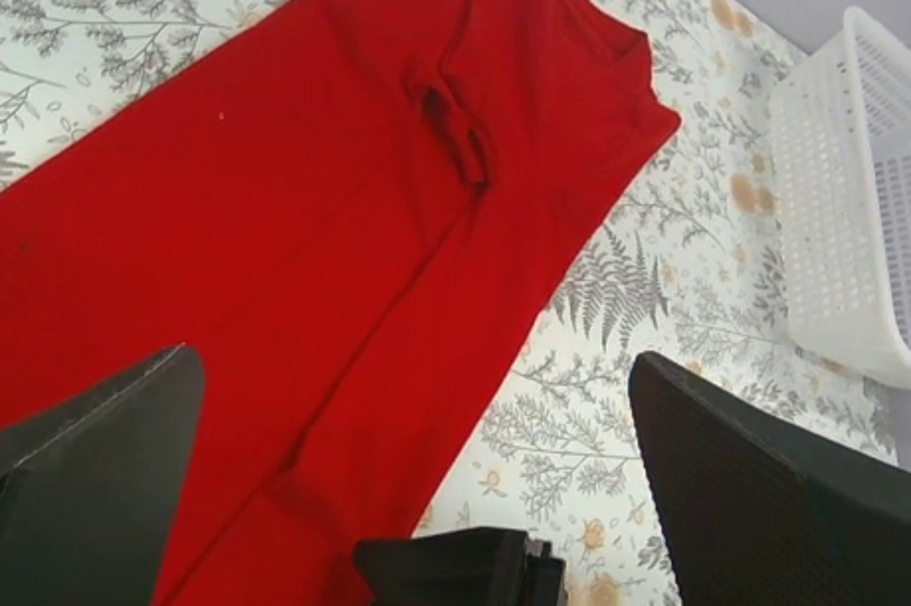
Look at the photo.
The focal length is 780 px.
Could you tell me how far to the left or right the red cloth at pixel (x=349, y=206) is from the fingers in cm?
Left 3.7 cm.
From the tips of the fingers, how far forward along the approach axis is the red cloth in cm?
Approximately 22.6 cm.
